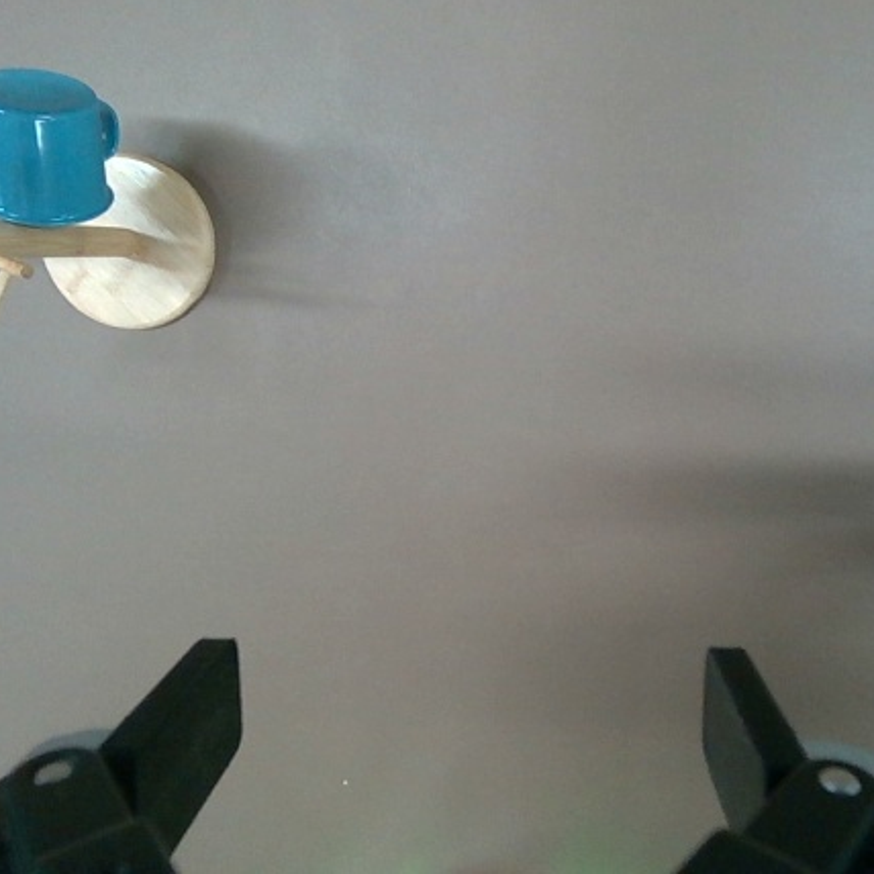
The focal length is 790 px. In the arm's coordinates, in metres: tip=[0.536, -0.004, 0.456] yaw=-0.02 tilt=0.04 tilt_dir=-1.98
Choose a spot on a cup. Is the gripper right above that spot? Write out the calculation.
Cup: at (47, 133)
Going straight down, the gripper lands at: (520, 396)
Error right in the picture ≈ -0.263 m
Error up in the picture ≈ 0.177 m
Picture right, in the arm's axes = (cos(yaw), sin(yaw)) = (cos(-0.02), sin(-0.02)) = (1.000, -0.020)
Picture up, in the arm's axes = (-sin(yaw), cos(yaw)) = (0.020, 1.000)
Move = error right · picture right + error up · picture up = -0.263 · (1.000, -0.020) + 0.177 · (0.020, 1.000) = (-0.259, 0.182) m
New position = tip + move = (0.536, -0.004) + (-0.259, 0.182) = (0.277, 0.178) m
Distance to move = √((-0.259)² + 0.182²) = 0.317 m
Lined up (within 0.02 m)? 0.317 ≥ 0.02, so no
